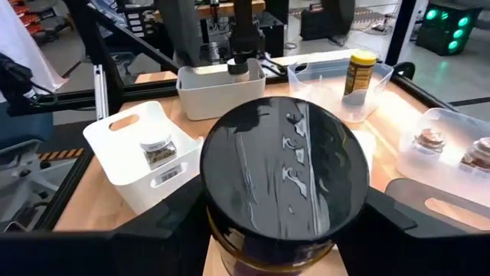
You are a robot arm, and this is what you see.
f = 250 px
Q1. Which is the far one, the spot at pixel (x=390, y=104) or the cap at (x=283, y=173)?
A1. The spot at pixel (x=390, y=104)

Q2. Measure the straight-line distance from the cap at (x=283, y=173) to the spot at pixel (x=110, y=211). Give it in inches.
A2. 15.9 inches

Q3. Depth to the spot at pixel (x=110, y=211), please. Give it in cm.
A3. 38.5 centimeters

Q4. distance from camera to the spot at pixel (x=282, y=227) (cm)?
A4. 5.5 centimeters

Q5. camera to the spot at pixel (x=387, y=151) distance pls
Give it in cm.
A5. 44.1 centimeters

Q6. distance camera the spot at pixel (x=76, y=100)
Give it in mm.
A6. 685 millimeters

